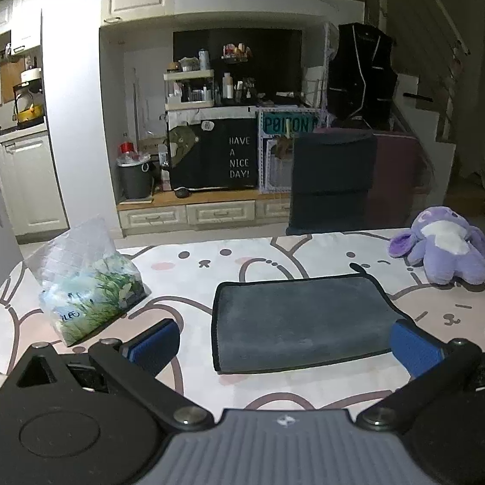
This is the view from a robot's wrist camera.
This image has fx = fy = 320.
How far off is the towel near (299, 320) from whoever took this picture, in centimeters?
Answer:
48 centimeters
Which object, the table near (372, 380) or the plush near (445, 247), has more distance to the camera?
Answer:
The plush
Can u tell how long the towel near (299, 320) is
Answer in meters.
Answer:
0.29 meters
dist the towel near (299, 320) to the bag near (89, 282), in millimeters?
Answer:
332 millimeters
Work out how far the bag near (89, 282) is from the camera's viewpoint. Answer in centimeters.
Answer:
42 centimeters
